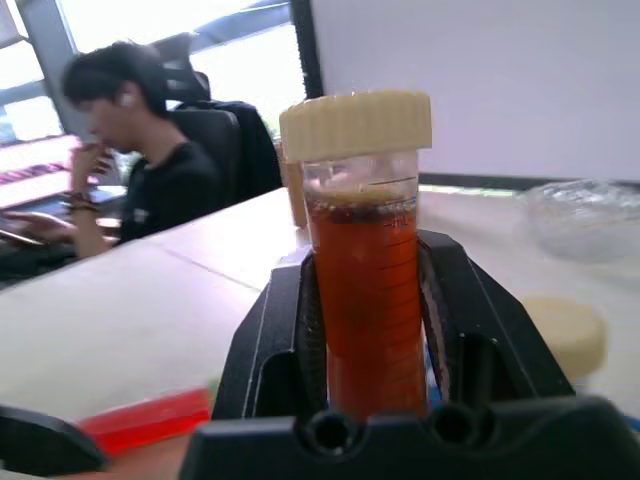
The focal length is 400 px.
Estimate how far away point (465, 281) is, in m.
0.073
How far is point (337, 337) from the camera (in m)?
0.090
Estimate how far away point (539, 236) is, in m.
0.415
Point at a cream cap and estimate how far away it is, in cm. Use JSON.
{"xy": [390, 120], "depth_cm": 7.3}
